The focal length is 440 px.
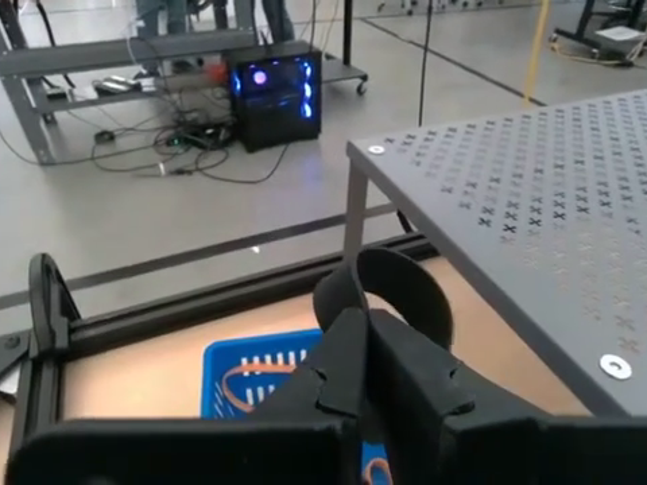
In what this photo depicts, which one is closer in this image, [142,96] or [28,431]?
[28,431]

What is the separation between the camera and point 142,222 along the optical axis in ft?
6.102

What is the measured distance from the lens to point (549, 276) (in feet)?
0.578

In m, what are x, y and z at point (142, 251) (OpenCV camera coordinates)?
(-0.713, 0.034, 1.712)

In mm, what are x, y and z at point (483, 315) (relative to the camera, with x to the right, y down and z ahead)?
(126, 58, 343)

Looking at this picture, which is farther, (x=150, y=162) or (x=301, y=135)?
(x=301, y=135)

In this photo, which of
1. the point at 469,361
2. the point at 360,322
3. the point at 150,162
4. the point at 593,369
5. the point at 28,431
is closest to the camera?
the point at 360,322

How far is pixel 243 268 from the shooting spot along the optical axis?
1.633 metres

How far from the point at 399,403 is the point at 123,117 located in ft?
9.944

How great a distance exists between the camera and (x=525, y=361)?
0.309 m

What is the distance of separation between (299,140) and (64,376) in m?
2.284

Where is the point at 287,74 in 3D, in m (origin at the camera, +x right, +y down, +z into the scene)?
(-0.188, -0.876, 2.282)

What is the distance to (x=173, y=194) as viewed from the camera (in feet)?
6.673

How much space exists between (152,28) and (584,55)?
3559 mm

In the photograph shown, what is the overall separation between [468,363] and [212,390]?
0.180 m

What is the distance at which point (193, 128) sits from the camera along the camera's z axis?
2.465 metres

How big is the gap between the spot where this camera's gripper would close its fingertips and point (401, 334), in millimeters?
23

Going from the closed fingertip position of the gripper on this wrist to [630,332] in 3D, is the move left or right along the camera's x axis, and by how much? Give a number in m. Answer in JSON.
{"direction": "right", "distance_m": 0.099}

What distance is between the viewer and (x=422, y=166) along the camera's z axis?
0.817 feet

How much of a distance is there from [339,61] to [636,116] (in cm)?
315.6

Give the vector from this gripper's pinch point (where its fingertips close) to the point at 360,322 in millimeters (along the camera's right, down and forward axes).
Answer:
(-3, -3, -14)

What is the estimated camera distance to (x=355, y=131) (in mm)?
2572

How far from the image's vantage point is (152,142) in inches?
96.71

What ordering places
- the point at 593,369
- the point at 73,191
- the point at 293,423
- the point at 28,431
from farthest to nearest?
the point at 73,191 → the point at 28,431 → the point at 593,369 → the point at 293,423

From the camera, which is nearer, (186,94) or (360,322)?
(360,322)

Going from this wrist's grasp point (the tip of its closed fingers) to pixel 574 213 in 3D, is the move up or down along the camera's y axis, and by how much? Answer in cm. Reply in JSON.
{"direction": "up", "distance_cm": 3.4}

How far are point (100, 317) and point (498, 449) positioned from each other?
12.89 inches
